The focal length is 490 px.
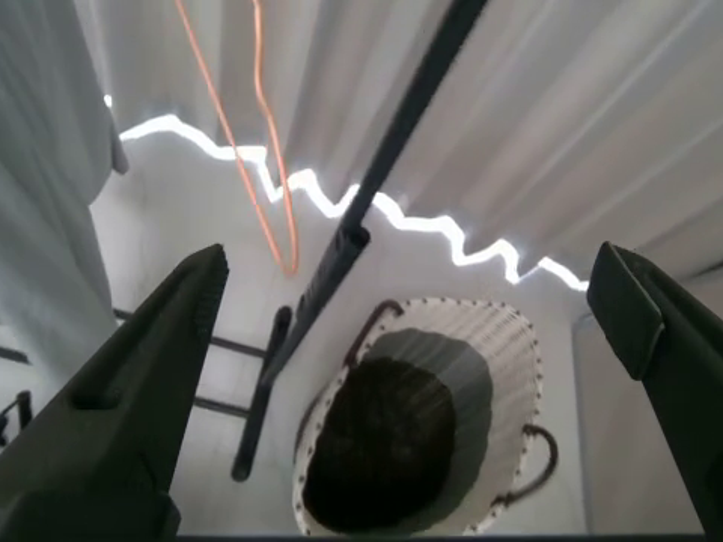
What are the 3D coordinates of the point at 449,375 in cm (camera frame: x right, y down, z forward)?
(20.5, 24.2, 111.7)

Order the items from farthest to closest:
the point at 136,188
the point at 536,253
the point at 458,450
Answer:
the point at 536,253, the point at 136,188, the point at 458,450

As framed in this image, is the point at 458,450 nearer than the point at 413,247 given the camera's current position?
Yes

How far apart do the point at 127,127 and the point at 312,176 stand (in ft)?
1.68

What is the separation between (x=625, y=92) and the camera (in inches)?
39.05

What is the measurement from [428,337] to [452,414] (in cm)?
22.9

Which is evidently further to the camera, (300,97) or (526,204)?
(526,204)

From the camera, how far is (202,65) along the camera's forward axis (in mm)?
1134

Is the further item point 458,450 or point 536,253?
point 536,253

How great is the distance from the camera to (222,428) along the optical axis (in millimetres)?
1096

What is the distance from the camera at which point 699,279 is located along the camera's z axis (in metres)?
1.23

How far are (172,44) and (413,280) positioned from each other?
86.9cm

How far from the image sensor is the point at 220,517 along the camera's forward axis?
1.03 metres

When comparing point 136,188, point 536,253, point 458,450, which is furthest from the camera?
point 536,253

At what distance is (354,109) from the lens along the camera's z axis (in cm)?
114.7

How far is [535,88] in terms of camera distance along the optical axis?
101.9 cm

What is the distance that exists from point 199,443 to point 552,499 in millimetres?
916

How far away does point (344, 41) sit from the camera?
99.7cm

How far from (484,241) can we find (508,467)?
878 millimetres

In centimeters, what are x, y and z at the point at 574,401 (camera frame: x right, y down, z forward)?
(64.0, 39.0, 142.6)

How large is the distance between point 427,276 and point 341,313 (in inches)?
11.89

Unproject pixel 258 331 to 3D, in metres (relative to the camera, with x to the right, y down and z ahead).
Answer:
(-0.254, 0.151, 1.212)

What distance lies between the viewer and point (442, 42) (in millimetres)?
309
